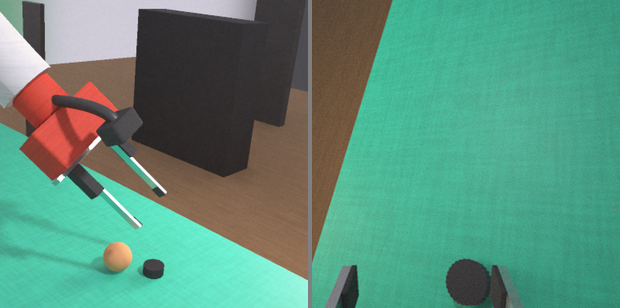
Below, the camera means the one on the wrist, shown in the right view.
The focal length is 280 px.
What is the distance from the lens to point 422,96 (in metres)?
0.293

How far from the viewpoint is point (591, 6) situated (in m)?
0.270

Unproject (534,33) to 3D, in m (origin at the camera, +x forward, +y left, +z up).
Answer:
(0.279, -0.063, 0.114)

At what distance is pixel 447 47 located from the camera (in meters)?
0.311

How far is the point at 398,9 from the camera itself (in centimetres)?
37.3

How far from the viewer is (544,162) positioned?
22.4cm

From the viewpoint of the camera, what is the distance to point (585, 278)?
18.6cm

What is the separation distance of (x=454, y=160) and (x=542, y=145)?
0.072 metres

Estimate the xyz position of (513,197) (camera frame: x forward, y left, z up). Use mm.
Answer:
(220, -35, -33)

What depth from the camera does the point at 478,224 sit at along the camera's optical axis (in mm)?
219

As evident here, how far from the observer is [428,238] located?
22.7cm

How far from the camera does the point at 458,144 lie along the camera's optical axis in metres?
0.255

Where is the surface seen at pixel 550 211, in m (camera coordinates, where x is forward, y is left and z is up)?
(0.208, -0.058, -0.040)

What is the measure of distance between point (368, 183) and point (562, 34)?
0.226 metres
